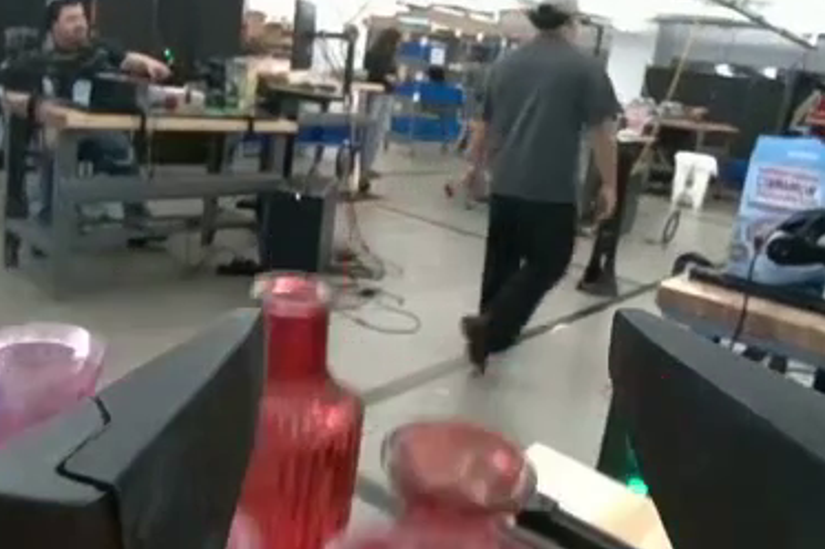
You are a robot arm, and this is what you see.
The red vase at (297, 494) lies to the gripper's left.
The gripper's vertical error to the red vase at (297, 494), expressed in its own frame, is 11 cm down.
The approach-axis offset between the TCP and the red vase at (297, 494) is 9 cm.
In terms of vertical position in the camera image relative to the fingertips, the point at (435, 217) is further up.
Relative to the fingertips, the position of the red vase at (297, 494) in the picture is lower.
